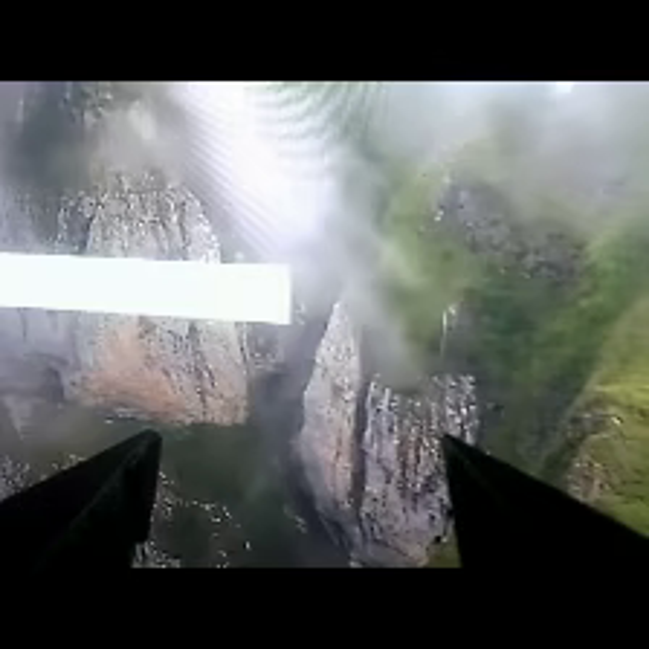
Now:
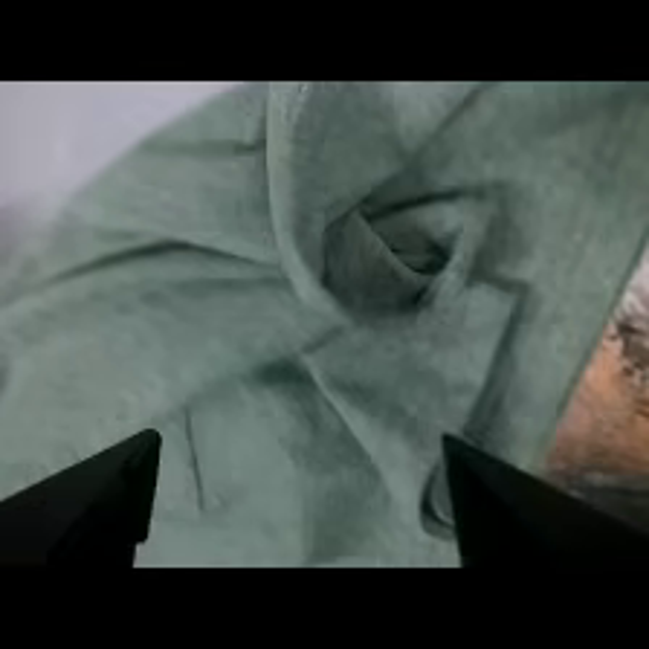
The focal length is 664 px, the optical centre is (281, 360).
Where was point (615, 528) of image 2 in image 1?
on the gripper
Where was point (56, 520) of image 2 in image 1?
on the gripper
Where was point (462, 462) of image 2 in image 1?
on the gripper
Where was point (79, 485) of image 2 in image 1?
on the gripper
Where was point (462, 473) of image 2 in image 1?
on the gripper
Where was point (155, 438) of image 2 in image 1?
on the gripper
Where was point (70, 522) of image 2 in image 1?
on the gripper
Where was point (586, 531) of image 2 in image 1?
on the gripper
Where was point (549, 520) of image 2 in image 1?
on the gripper
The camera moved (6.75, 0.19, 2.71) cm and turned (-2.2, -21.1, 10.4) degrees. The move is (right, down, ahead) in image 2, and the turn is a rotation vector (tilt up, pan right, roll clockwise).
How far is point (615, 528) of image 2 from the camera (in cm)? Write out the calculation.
In image 1: it moves with the camera, so can't triangulate
Depth by eye ≈ 12.9 cm
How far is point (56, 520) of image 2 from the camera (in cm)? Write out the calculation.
In image 1: it moves with the camera, so can't triangulate
Depth by eye ≈ 13.9 cm
